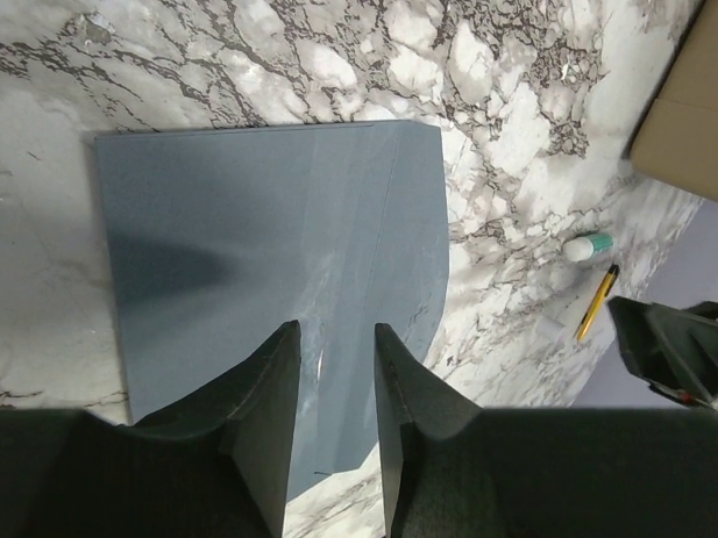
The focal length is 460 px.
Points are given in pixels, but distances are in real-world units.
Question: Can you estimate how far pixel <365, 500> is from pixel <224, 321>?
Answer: Going straight from pixel <224, 321> to pixel <365, 500> covers 10.1 in.

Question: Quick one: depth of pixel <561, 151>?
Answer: Pixel <561, 151> appears at a camera distance of 11.3 in.

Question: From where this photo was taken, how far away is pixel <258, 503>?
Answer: From where the picture was taken, pixel <258, 503> is about 3.2 in away.

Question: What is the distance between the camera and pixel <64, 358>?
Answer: Relative to the camera, pixel <64, 358> sits at a depth of 5.2 in.

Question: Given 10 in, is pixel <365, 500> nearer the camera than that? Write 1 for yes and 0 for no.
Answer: 0

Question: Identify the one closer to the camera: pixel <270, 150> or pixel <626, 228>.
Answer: In the comparison between pixel <270, 150> and pixel <626, 228>, the closer to the camera is pixel <270, 150>.

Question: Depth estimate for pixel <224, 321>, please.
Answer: The camera's distance to pixel <224, 321> comes out to 6.5 in.

